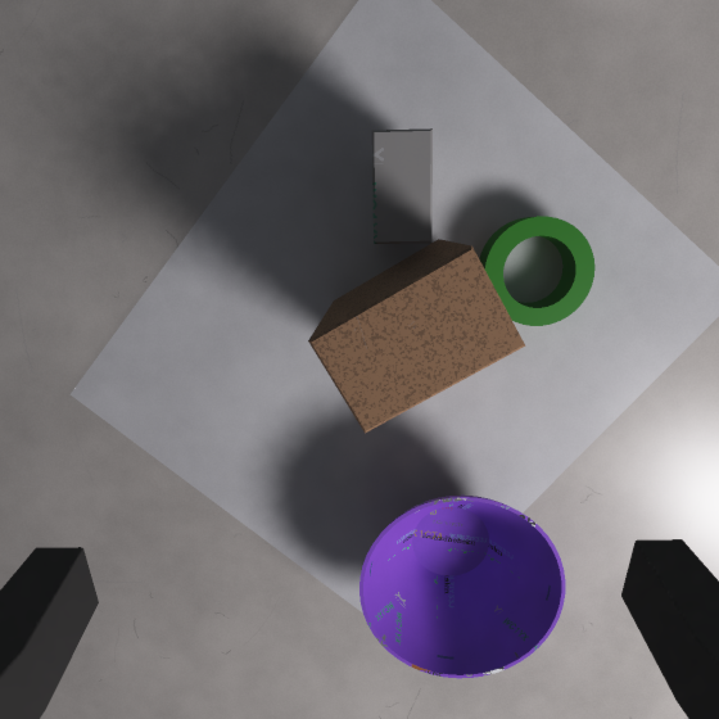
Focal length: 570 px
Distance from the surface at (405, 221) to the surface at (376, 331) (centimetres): 5.3
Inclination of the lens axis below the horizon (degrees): 77
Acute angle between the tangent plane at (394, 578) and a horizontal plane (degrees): 57
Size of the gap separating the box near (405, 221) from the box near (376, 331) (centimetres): 0.4
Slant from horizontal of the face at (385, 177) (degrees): 0
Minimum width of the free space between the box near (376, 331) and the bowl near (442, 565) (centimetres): 5.8
